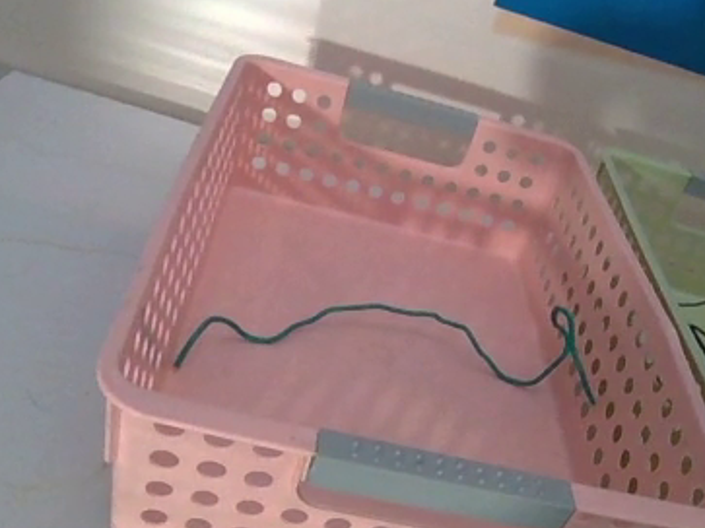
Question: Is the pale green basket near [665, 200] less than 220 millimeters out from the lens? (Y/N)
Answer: N

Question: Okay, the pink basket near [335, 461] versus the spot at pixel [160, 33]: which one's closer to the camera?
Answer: The pink basket near [335, 461] sits closer.

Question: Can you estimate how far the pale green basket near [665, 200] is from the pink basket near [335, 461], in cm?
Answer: Around 36 centimeters, point to point.

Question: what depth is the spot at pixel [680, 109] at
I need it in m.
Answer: The depth is 0.54 meters.

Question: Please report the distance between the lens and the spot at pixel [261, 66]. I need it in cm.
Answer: The depth is 44 centimeters.

